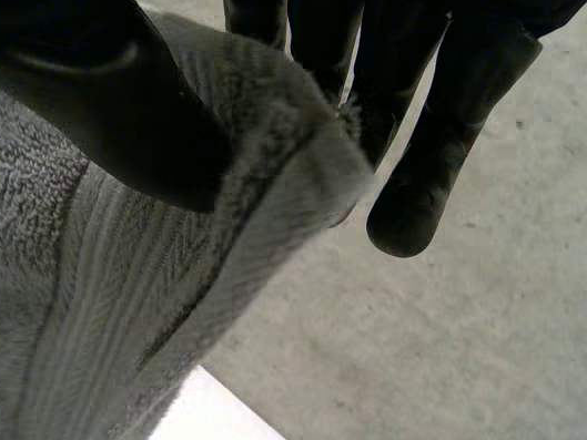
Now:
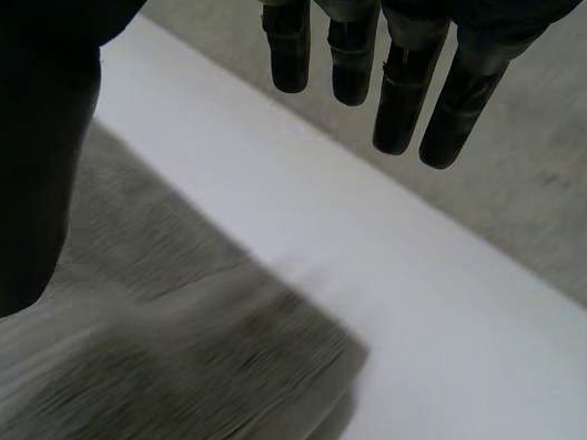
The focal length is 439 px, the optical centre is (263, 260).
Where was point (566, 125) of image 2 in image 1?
[347, 367]
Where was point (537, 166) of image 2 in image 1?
[331, 394]
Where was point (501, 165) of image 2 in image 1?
[306, 389]
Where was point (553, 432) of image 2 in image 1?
out of view
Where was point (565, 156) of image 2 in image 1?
[348, 389]
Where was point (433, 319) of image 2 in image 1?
out of view
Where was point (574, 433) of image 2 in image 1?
out of view
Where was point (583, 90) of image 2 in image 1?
[355, 344]
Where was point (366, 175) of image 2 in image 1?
[205, 387]
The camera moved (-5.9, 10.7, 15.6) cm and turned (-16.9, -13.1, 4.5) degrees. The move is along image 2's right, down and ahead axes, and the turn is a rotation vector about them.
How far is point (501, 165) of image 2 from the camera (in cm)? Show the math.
In image 1: (306, 389)
Lens distortion: small
With the camera's turn undone = (306, 389) rotated by (16.9, 13.1, -4.5) degrees = (413, 251)
Parallax in x = 413 - 501 = -88 px
Pixels from centre = 413 - 263 = 150 px
Depth = (focal length * move right - pixels from centre * move ahead) / parallax = (439 * (-5.9) - 150 * 15.6) / (-88) = (-2590.1 - 2340) / (-88) = -4930.1 / (-88) = 56.0 cm
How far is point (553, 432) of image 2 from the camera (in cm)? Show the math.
In image 1: out of view, so can't triangulate
Depth by eye ~ 39.1 cm
